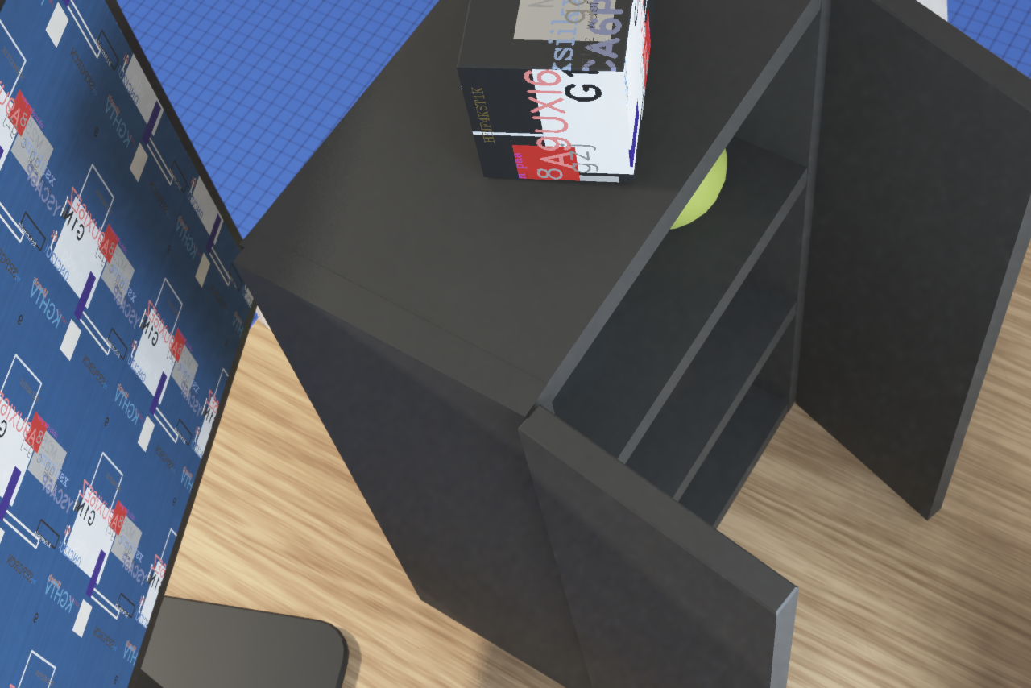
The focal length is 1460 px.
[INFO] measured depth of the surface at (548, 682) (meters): 0.999
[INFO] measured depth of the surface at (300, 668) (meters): 1.016
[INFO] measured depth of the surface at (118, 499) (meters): 0.827
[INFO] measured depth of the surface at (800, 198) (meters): 0.837
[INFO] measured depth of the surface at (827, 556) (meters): 1.018
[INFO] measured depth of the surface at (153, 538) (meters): 0.878
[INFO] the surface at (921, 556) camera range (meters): 1.009
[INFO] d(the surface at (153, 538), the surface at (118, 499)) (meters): 0.059
